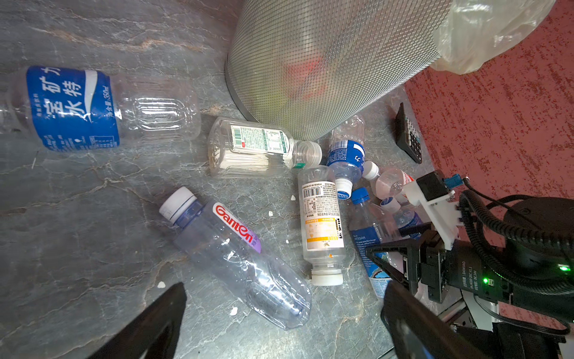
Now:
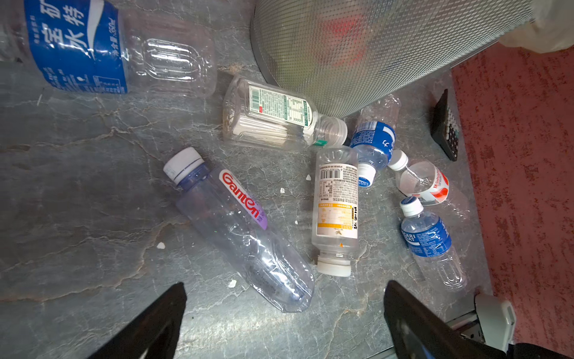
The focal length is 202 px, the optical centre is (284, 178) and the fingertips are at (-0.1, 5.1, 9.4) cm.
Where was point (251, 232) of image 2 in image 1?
[247, 257]
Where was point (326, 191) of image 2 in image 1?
[310, 208]
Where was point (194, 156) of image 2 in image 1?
[188, 194]
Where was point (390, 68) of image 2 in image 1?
[349, 97]
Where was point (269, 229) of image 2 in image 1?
[263, 251]
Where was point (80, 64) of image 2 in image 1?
[78, 128]
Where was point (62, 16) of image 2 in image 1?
[62, 90]
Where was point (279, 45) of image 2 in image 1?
[252, 86]
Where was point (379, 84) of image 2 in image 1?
[342, 109]
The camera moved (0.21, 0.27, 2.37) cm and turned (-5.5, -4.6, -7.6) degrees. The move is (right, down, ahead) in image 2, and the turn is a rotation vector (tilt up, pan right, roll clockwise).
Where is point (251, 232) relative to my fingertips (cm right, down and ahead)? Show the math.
Match in image 1: (247, 257)
Lens distortion: small
Without the rotation = (247, 257) rotated by (5.5, 4.6, 7.6) degrees = (256, 230)
Parallax in x = 256 - 251 = 5 px, too small to triangulate
Depth ≈ 18.2 cm
Right of the camera ≈ -3.0 cm
Down from the camera ≈ 4.6 cm
From the fingertips = (right, down, depth) - fingertips = (-3.0, 4.6, 18.2) - (-0.1, 5.1, 9.4) = (-2.9, -0.5, 8.8) cm
Would closing now pinch that exact spot? no
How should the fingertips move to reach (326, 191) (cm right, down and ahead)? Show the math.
Match in image 1: (310, 208)
Lens distortion: small
Without the rotation = (310, 208) rotated by (5.5, 4.6, 7.6) degrees = (323, 193)
Parallax in x = 323 - 326 = -3 px, too small to triangulate
Depth ≈ 25.0 cm
Right of the camera = (x - centre x) × depth / focal length = (326 - 284) × 25.0 / 202 = 5.2 cm
Down from the camera = (y - centre y) × depth / focal length = (191 - 178) × 25.0 / 202 = 1.6 cm
From the fingertips = (right, down, depth) - fingertips = (5.2, 1.6, 25.0) - (-0.1, 5.1, 9.4) = (5.3, -3.5, 15.6) cm
Would closing now pinch that exact spot? no
